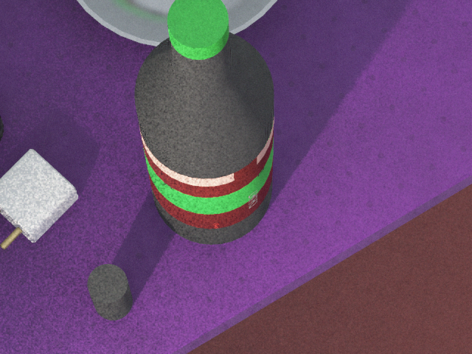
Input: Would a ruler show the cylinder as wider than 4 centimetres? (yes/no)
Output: No
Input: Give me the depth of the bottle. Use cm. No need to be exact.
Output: Approx. 107 centimetres
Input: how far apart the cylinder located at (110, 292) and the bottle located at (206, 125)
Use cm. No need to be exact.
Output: Approx. 18 centimetres
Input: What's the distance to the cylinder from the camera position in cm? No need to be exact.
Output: Approx. 121 centimetres
